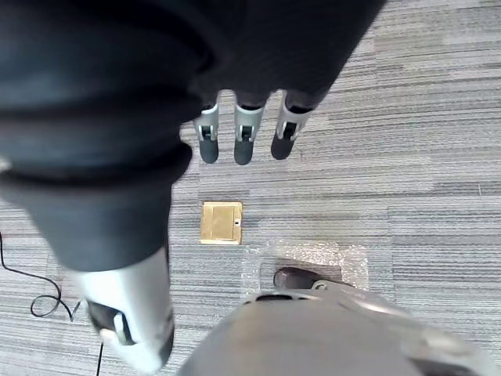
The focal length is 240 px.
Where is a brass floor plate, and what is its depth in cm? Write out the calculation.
Location: (221, 222)
Edge pixels: (221, 201), (221, 244)
Apparent size = 244 − 201 = 43 px
True size ≈ 11.1 cm
Depth = focal length × true size / apparent size = 240 × 11.1 / 43 = 62.0 cm
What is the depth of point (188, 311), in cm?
60.8
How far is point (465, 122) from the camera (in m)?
0.561
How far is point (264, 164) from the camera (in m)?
0.630
